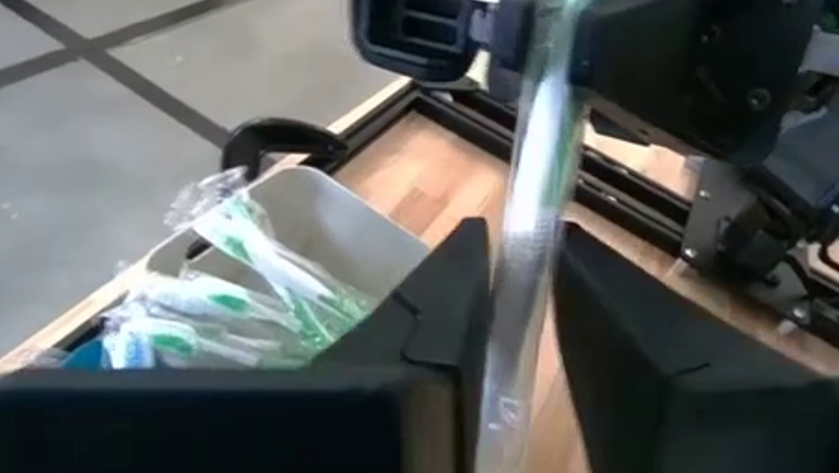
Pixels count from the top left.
Input: The wrapped green toothbrush near (556,95): how far above or below the gripper axis, as the wrist camera sees it (centimeters)? Round it.
Output: Up 3 centimeters
